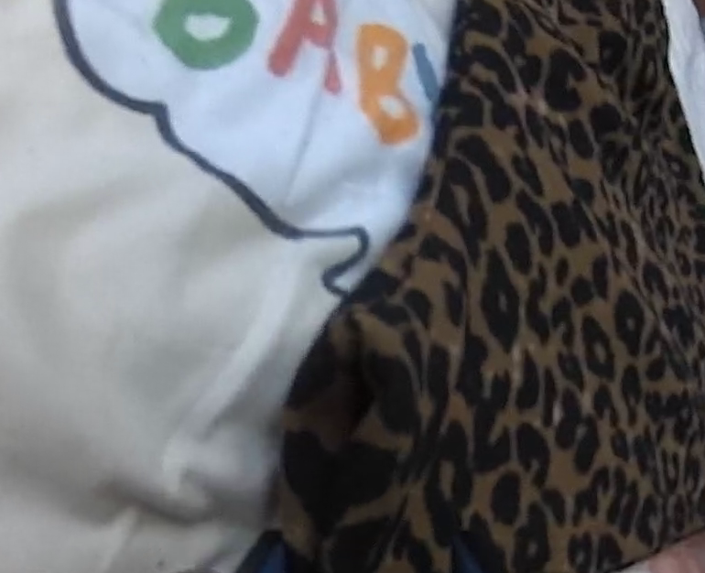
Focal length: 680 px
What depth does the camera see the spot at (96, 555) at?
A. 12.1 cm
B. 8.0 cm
A
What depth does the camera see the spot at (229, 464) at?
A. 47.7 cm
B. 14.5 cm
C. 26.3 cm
B
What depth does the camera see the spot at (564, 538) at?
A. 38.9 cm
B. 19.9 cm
B
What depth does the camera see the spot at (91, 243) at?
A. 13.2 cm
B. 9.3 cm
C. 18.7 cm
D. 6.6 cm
A
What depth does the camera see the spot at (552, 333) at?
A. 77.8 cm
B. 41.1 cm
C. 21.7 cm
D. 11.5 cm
C
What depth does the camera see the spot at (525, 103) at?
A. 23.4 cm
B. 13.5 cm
A
